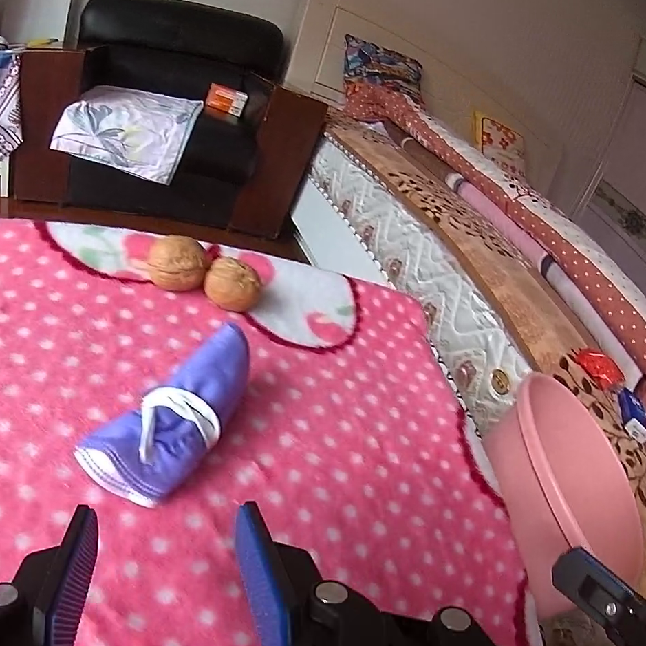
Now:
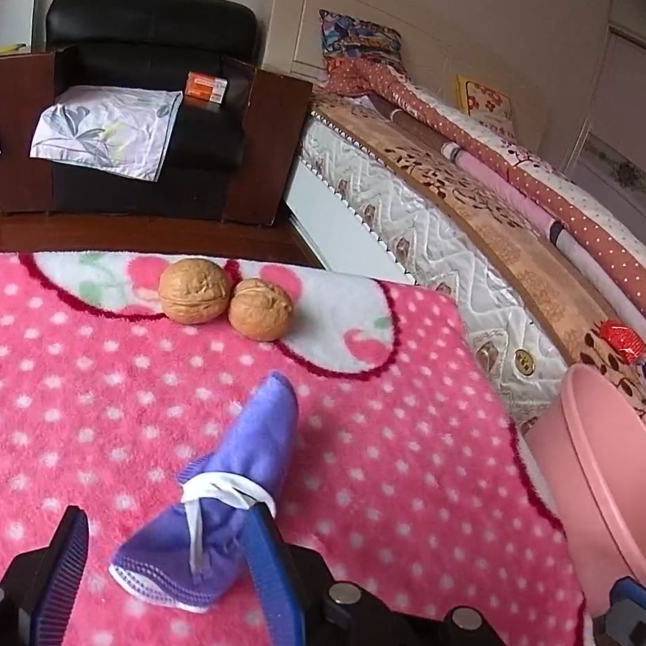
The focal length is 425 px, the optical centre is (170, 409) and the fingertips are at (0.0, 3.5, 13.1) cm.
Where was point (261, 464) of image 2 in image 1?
[210, 388]
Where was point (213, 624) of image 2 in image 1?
[158, 520]
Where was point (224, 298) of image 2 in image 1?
[201, 269]
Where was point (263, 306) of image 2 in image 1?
[232, 279]
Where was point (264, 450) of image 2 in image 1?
[214, 378]
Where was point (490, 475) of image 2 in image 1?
[434, 448]
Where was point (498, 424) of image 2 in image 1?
[446, 408]
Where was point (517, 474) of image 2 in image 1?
[461, 452]
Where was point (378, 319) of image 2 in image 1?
[341, 307]
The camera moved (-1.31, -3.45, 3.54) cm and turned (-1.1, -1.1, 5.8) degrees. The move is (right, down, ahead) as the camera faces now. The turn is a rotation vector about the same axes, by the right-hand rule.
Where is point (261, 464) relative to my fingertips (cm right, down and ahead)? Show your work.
Match in image 1: (210, 388)
Lens distortion: small
Without the rotation = (210, 388) rotated by (1.1, 1.1, -5.8) degrees = (216, 375)
Disparity in y = 375 − 464 = -89 px
Pixels from centre = 375 − 409 = -34 px
Depth = (focal length × move down − pixels from centre × move ahead) / disparity = (425 × (-3.45) − (-34) × 3.54) / (-89) = (-1466.25 − (-120.36)) / (-89) = -1345.89 / (-89) = 15.1 cm
Right of the camera = (x − centre x) × depth / focal length = (261 − 170) × 15.1 / 425 = 3.2 cm
Down from the camera = (y − centre y) × depth / focal length = (464 − 409) × 15.1 / 425 = 2.0 cm
Offset = (right, down, depth) − fingertips = (3.2, 2.0, 15.1) − (0.0, 3.5, 13.1) = (3.2, -1.5, 2.0) cm
Between the fingers? no
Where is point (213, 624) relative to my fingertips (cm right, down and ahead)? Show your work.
Match in image 1: (158, 520)
Lens distortion: too large to triangulate
Estimated depth ≈ 13.8 cm
Right of the camera ≈ 1.6 cm
Down from the camera ≈ 7.7 cm
Offset = (right, down, depth) − fingertips = (1.6, 7.7, 13.8) − (0.0, 3.5, 13.1) = (1.6, 4.2, 0.7) cm
Between the fingers? no
